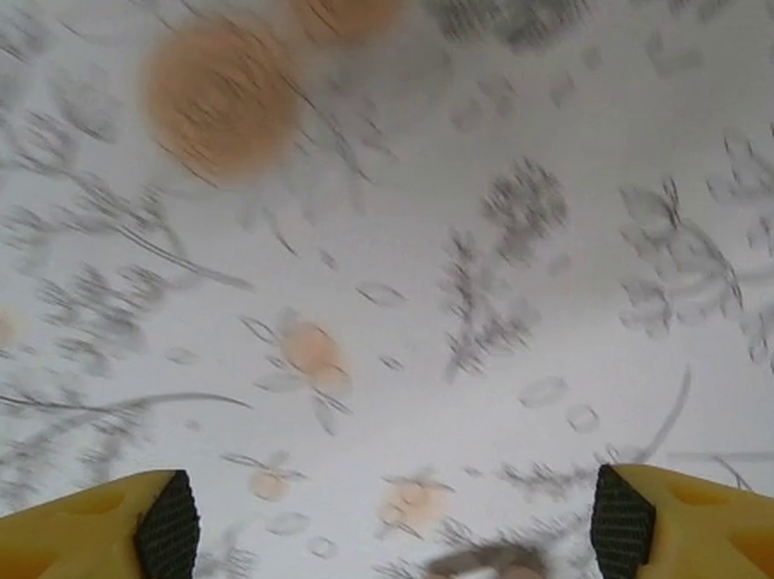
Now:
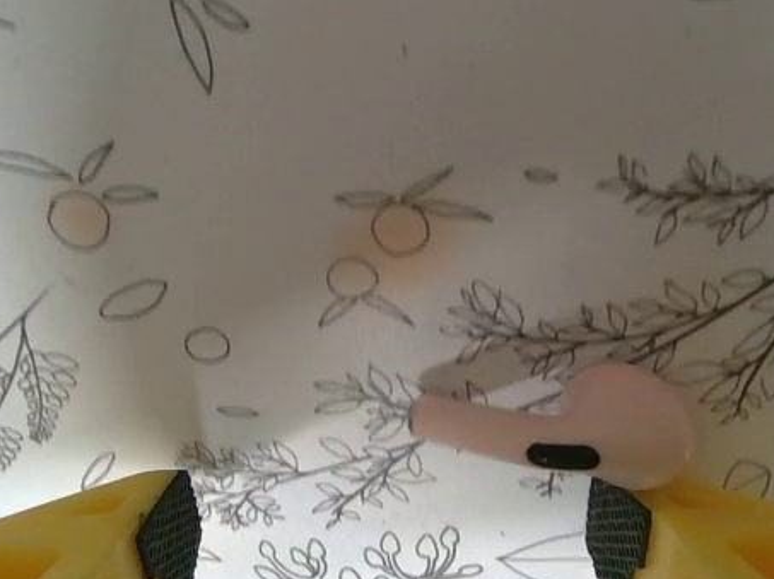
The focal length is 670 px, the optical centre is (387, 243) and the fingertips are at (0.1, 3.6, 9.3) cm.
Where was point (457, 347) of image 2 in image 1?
[443, 550]
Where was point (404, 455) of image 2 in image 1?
out of view
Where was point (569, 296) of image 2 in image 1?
[492, 525]
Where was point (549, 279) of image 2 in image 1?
[482, 517]
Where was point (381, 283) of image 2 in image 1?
[405, 518]
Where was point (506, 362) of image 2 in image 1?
[467, 558]
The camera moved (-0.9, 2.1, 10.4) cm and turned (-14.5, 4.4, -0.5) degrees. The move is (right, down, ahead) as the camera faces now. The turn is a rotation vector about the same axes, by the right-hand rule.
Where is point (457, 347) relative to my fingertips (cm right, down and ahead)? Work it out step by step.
In image 1: (443, 550)
Lens distortion: small
With the camera's turn undone = (443, 550) rotated by (14.5, -4.4, 0.5) degrees = (387, 362)
Disparity in x = 387 - 457 = -70 px
Pixels from centre = 387 - 387 = 0 px
Depth = (focal length × move right - pixels from centre × move ahead) / disparity = (670 × (-0.9) - 0 × 10.4) / (-70) = (-603 - 0) / (-70) = -603 / (-70) = 8.6 cm
Right of the camera = (x - centre x) × depth / focal length = (457 - 387) × 8.6 / 670 = 0.9 cm
Down from the camera = (y - centre y) × depth / focal length = (347 - 243) × 8.6 / 670 = 1.3 cm
Offset = (right, down, depth) - fingertips = (0.9, 1.3, 8.6) - (0.1, 3.6, 9.3) = (0.8, -2.3, -0.7) cm
Between the fingers? no
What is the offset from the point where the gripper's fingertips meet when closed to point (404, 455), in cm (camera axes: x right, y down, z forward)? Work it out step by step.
In image 1: out of view, so can't triangulate
Estimated depth ≈ 9.3 cm
Right of the camera = (x - centre x) × depth / focal length = (404 - 387) × 9.3 / 670 = 0.2 cm
Down from the camera = (y - centre y) × depth / focal length = (455 - 243) × 9.3 / 670 = 2.9 cm
Offset = (right, down, depth) - fingertips = (0.2, 2.9, 9.3) - (0.1, 3.6, 9.3) = (0.1, -0.7, 0.0) cm
Between the fingers? yes
